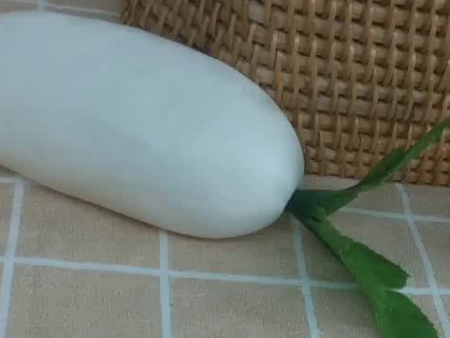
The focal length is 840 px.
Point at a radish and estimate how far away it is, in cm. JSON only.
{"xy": [118, 124], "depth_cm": 28.5}
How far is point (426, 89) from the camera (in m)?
0.314
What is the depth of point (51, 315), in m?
0.269
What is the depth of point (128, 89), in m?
0.283
